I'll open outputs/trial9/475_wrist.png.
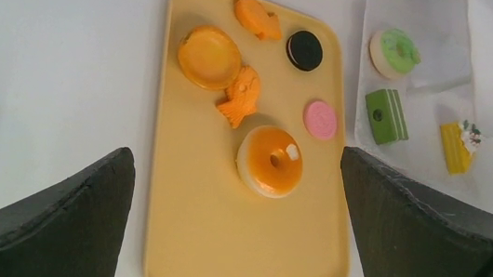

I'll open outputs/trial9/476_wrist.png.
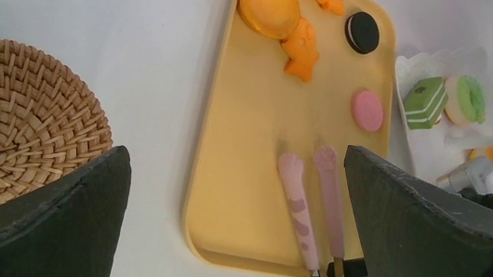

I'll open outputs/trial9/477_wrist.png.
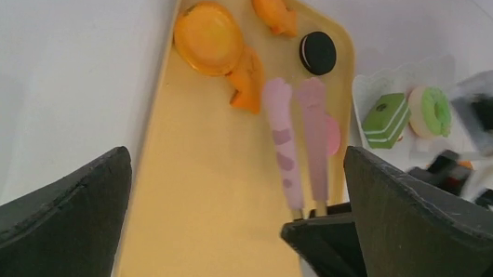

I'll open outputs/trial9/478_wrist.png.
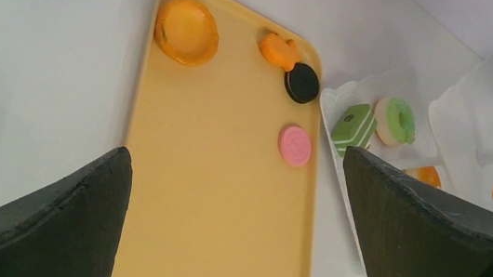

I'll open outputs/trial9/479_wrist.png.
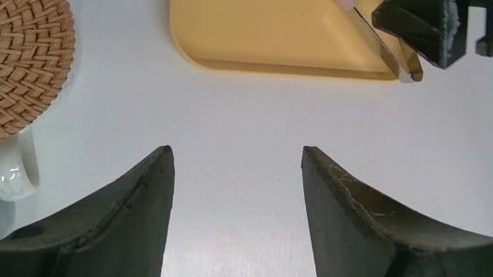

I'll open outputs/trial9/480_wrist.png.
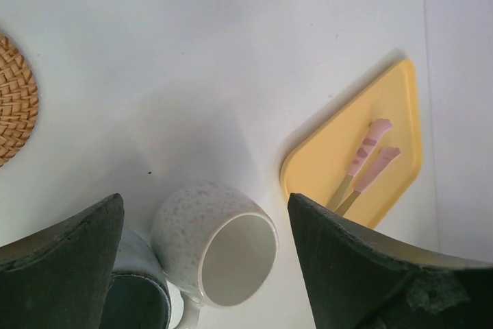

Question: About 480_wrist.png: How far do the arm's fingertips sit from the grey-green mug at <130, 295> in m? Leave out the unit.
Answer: 0.081

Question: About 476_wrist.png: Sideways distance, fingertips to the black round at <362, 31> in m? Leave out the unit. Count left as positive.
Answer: -0.136

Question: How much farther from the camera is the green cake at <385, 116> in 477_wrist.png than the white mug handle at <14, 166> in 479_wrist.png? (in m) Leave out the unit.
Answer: 0.264

